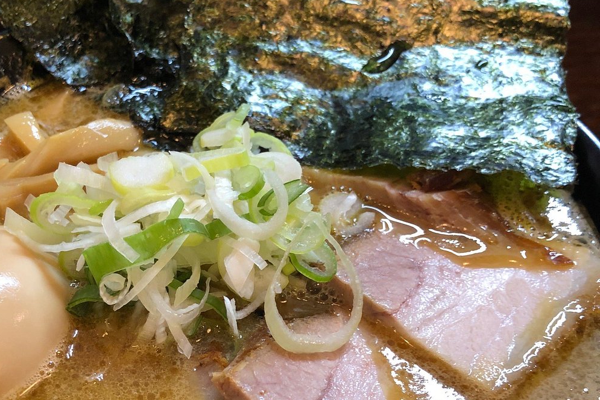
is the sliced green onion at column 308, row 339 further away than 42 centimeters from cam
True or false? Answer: false
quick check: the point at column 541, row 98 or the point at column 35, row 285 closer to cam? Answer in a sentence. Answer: Out of the point at column 541, row 98 and the point at column 35, row 285, closest to the camera is the point at column 35, row 285.
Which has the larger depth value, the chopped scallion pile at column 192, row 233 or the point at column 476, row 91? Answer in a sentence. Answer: Of the two, the chopped scallion pile at column 192, row 233 and the point at column 476, row 91, the farther is the point at column 476, row 91.
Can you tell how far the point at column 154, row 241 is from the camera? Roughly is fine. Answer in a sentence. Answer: The depth of the point at column 154, row 241 is 26 centimeters.
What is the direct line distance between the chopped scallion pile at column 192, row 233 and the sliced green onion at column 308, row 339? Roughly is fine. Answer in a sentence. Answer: The chopped scallion pile at column 192, row 233 and the sliced green onion at column 308, row 339 are 4 centimeters apart.
